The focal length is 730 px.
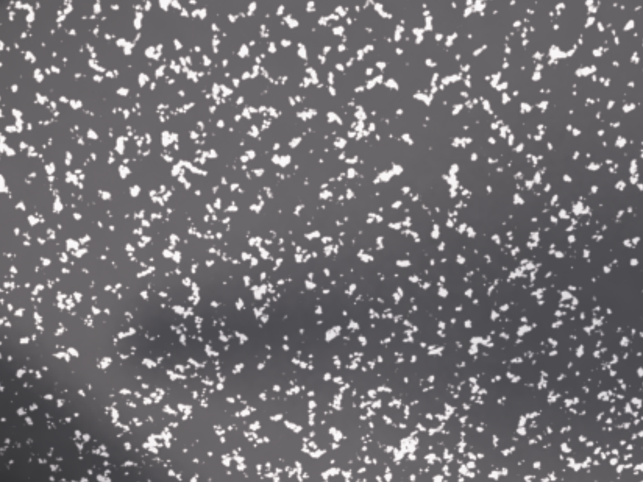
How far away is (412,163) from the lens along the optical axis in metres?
0.168

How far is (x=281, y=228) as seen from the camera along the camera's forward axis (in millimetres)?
171

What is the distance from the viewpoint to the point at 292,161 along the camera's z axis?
0.548ft

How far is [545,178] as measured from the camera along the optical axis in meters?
0.170

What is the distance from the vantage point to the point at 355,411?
0.184m

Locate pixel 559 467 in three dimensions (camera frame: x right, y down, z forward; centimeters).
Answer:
(6.0, 5.8, 19.0)

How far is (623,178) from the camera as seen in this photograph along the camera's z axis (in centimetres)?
17.1

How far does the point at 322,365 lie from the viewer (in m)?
0.181

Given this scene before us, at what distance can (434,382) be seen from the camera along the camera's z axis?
0.183 metres

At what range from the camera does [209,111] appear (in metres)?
0.163
